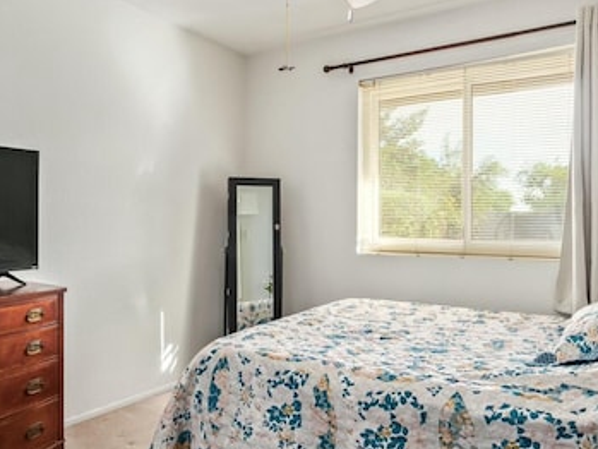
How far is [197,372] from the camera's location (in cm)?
207

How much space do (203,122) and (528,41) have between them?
2.30 metres

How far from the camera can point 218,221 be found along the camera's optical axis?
4.14m

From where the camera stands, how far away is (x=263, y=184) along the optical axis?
401cm

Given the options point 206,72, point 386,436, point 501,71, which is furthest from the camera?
point 206,72

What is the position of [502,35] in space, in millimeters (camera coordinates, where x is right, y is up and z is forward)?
(1273, 1189, 3313)

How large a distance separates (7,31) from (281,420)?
242 cm

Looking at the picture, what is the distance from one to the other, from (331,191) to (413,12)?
1.37 m

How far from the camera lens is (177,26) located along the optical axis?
3726mm

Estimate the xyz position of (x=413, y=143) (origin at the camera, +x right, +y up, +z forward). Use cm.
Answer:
(81, 58, 373)

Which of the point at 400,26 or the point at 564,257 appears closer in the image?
the point at 564,257

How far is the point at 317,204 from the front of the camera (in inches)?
159

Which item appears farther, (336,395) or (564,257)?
(564,257)

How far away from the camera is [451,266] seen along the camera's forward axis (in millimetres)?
3506

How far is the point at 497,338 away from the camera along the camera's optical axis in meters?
2.45

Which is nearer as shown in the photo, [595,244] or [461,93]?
[595,244]

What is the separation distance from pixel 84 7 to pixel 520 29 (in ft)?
8.77

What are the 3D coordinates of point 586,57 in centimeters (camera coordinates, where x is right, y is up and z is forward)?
(160, 93, 297)

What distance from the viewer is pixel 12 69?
2.69 meters

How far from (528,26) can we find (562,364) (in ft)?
7.35

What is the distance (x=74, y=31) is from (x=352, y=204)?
2191 millimetres

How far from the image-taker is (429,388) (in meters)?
1.68

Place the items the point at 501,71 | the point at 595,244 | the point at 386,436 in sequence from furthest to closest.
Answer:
the point at 501,71, the point at 595,244, the point at 386,436
